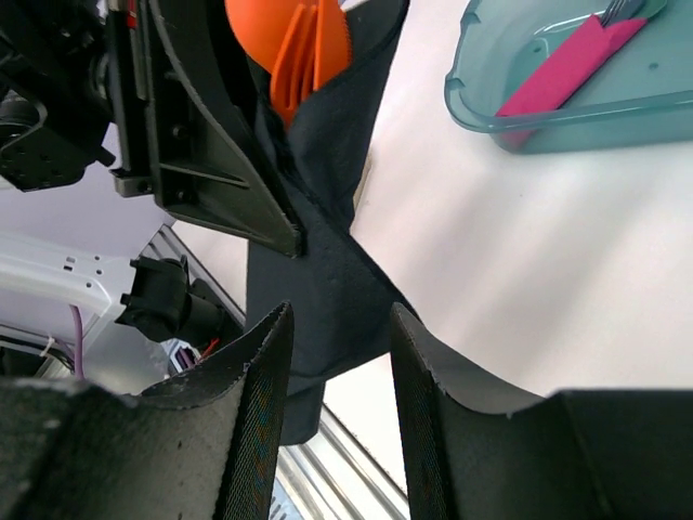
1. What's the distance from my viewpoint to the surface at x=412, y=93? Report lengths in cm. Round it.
The camera is 59 centimeters from the surface at x=412, y=93.
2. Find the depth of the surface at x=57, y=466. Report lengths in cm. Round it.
Somewhere near 3 centimeters.
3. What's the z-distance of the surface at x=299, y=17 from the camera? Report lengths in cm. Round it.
It's 14 centimeters away.
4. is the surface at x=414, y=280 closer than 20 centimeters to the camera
No.
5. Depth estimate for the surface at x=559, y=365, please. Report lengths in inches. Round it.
Approximately 14 inches.
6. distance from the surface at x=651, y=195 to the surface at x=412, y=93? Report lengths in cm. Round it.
Straight line: 34 centimeters.
